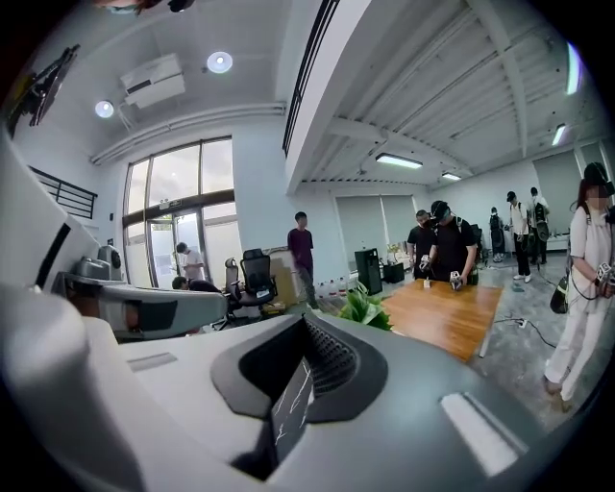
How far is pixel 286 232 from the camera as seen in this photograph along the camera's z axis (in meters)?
3.259

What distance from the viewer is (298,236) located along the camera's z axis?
253.8 cm

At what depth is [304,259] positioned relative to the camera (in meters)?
2.525

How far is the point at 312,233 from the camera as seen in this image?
11.194 feet

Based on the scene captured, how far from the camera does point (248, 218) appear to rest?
10.112 ft

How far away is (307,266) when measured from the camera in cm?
255.1
